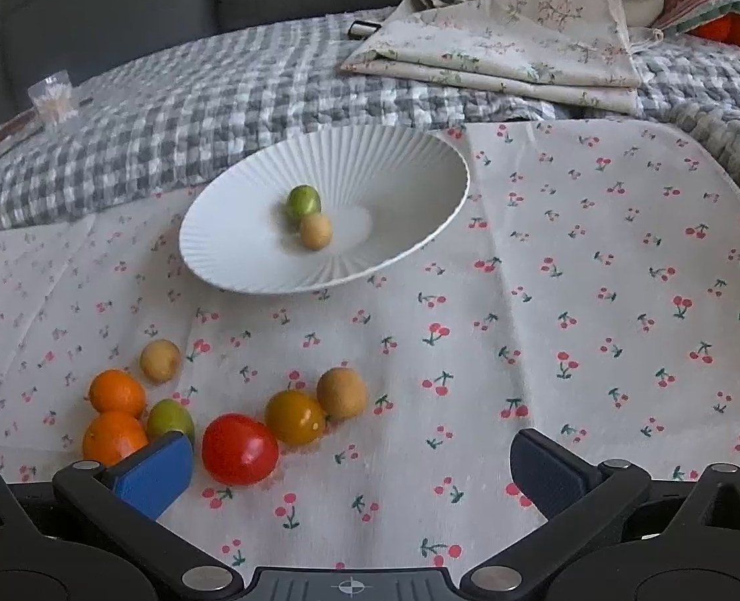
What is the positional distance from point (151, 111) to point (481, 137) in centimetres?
37.4

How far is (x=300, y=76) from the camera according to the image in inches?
19.98

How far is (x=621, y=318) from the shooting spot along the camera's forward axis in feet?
0.879

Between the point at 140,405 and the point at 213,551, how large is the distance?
105mm

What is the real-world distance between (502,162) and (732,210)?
19.7 centimetres

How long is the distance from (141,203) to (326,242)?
253mm

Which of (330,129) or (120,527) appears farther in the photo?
(330,129)

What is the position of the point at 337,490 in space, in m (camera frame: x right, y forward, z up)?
(-0.016, 0.228, -0.092)

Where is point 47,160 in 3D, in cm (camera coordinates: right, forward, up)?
(-40.0, 50.5, 17.9)

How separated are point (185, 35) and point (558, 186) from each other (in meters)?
0.843

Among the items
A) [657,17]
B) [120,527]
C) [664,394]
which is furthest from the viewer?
[657,17]

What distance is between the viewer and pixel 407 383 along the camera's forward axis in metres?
0.267

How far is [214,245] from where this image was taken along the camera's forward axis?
350 millimetres

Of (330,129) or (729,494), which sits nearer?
(729,494)

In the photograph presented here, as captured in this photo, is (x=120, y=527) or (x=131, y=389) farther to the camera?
(x=131, y=389)

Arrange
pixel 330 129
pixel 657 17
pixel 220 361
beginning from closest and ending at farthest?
1. pixel 220 361
2. pixel 330 129
3. pixel 657 17

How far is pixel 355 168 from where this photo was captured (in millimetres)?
411

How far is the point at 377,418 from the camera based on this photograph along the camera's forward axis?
254 mm

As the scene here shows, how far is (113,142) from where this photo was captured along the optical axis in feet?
1.621

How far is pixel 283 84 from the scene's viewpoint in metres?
0.500

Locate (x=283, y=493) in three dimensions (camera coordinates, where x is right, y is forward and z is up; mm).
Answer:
(-43, 232, -97)

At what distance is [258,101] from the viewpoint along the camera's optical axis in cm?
48.6

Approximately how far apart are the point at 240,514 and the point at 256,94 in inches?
16.95
